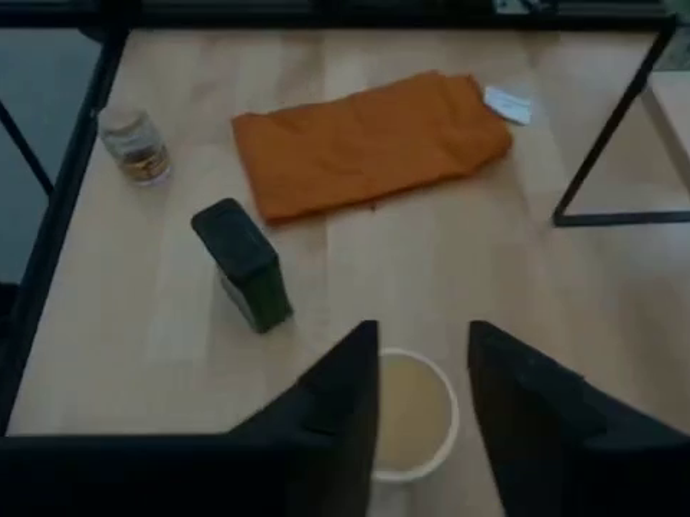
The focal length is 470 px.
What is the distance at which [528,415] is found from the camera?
69 mm

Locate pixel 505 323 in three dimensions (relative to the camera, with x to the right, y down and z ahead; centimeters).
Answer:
(12.0, 4.9, 33.7)

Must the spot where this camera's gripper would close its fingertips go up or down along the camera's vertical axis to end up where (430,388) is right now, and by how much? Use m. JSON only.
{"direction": "down", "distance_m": 0.039}

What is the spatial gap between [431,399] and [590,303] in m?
0.21

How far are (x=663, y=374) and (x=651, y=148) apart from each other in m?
0.23

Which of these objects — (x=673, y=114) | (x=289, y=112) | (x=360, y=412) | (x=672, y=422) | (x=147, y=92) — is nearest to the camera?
(x=360, y=412)

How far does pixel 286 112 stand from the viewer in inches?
16.80

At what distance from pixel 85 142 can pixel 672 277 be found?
0.51 meters

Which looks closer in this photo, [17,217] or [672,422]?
[672,422]

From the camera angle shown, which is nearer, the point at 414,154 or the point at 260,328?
the point at 260,328

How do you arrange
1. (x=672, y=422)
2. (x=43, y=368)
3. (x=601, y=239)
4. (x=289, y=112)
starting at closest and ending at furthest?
1. (x=672, y=422)
2. (x=43, y=368)
3. (x=601, y=239)
4. (x=289, y=112)

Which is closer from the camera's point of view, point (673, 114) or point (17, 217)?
point (673, 114)

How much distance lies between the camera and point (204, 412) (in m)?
0.31

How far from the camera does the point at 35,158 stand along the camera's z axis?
42.1 cm

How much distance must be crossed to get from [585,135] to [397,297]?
0.848 ft

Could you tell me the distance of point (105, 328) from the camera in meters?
0.34

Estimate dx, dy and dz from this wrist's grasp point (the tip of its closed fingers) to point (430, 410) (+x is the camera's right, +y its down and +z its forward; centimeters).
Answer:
(1.9, 4.8, 9.5)

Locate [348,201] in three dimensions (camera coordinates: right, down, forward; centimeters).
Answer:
(0.4, -4.7, 38.5)

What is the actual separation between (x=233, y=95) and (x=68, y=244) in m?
0.20

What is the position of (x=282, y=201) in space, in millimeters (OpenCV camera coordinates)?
(-50, -46, 382)

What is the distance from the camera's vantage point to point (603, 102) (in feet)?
1.50

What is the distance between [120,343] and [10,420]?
7.5 centimetres

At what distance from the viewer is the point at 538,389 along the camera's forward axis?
6.8 cm

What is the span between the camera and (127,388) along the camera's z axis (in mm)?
318

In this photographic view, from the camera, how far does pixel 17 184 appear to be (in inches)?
16.02

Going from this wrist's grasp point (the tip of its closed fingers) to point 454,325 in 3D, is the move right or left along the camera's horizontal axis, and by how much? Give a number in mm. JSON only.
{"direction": "right", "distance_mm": 62}

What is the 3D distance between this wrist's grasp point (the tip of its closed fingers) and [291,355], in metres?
0.23
